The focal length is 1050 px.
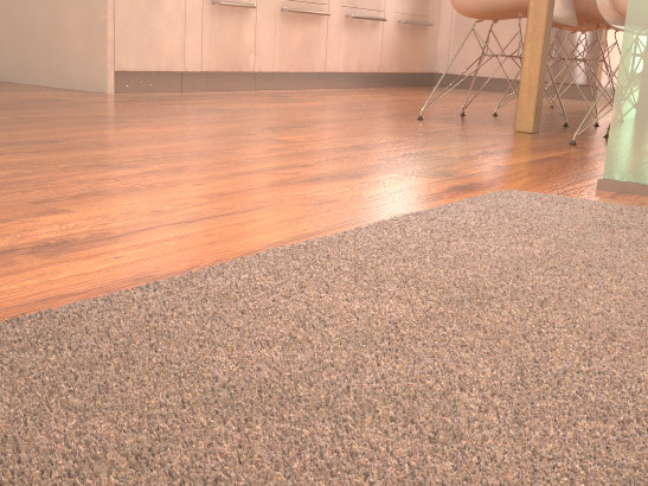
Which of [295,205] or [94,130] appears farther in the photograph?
[94,130]

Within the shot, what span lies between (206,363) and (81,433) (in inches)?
8.2

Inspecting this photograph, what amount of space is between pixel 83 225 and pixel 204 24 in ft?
12.0

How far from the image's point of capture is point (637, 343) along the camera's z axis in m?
1.11

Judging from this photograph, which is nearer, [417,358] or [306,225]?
[417,358]

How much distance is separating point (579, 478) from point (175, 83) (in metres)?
4.52

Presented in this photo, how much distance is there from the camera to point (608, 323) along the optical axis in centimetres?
119

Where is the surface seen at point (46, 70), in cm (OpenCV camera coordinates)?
(-122, -75, 481)

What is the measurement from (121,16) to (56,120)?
1.45 meters

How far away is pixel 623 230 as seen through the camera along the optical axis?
185 cm

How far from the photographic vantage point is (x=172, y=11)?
4.97m

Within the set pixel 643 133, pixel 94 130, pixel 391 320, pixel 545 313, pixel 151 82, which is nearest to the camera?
pixel 391 320

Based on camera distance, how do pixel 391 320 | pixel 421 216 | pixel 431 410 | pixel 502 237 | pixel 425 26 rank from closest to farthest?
pixel 431 410 → pixel 391 320 → pixel 502 237 → pixel 421 216 → pixel 425 26

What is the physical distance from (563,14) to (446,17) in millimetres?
3118

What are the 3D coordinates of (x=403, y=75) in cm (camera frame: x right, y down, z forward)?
(54, -111, 724)

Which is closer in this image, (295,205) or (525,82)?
(295,205)

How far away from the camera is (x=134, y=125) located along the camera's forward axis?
3364 millimetres

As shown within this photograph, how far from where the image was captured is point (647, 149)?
2.49m

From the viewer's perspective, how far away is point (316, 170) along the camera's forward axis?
2.57 m

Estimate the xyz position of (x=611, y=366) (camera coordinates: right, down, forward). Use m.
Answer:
(0.28, 0.12, 1.02)

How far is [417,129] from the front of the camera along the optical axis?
392cm

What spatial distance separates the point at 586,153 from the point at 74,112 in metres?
1.72

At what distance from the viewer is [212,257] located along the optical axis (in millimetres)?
1511
